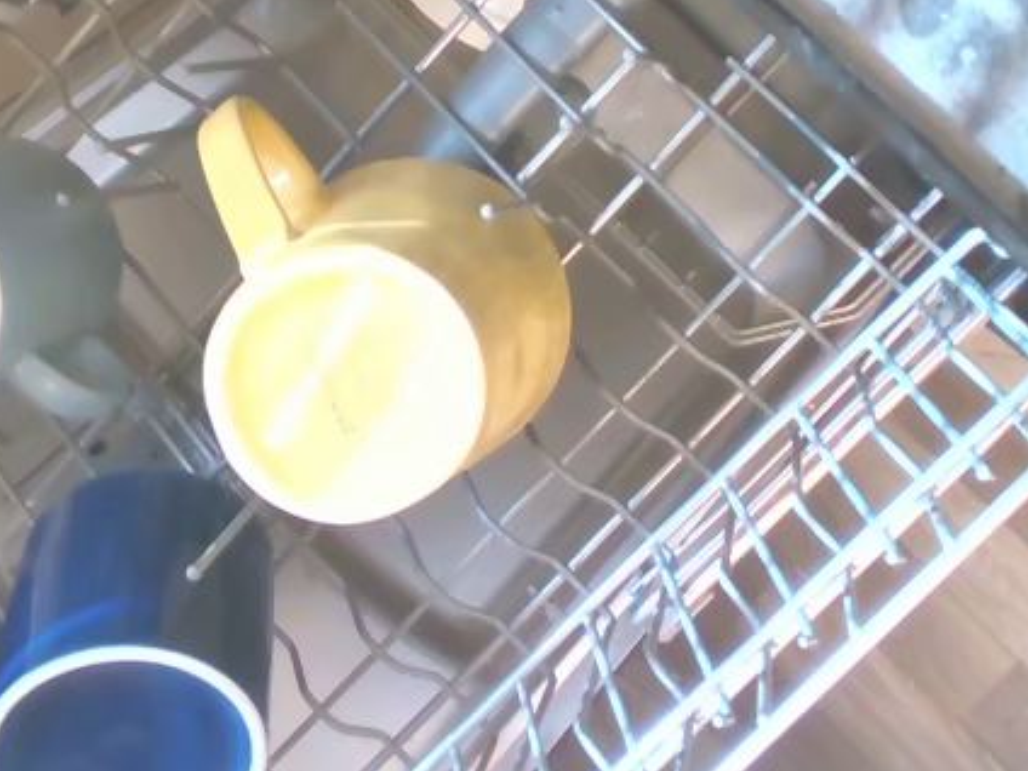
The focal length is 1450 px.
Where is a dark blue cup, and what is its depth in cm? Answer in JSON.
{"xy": [129, 687], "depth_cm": 43.4}
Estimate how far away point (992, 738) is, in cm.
109.1
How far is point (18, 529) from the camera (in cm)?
56.5
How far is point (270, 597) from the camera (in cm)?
49.3
